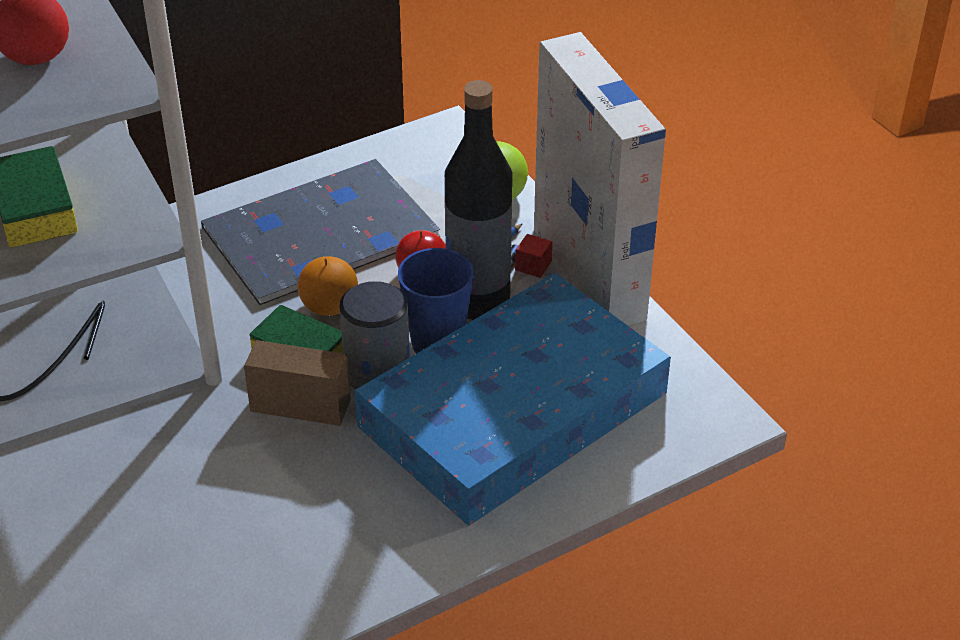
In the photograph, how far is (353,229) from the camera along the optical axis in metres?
1.968

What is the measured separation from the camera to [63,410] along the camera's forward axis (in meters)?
1.743

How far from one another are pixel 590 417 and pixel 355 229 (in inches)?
17.54

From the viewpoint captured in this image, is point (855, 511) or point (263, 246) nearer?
point (263, 246)

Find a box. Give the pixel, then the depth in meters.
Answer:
(511, 395), 1.694 meters

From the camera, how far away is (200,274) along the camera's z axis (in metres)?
1.675

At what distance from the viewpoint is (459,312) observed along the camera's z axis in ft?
5.791

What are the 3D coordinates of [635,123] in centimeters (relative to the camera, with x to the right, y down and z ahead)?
(16.5, -20.8, 168.4)

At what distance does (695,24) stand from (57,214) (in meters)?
2.311

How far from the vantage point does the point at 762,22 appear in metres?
3.689

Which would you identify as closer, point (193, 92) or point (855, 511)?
point (193, 92)

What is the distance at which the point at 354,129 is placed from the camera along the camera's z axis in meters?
2.362

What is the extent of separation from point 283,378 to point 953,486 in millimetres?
1388

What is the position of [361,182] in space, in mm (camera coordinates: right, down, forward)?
(-152, -176, 2037)

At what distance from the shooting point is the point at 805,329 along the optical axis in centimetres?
292.5

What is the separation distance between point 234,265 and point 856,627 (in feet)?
3.770

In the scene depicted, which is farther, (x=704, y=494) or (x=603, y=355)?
(x=704, y=494)

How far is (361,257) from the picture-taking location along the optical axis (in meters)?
1.929
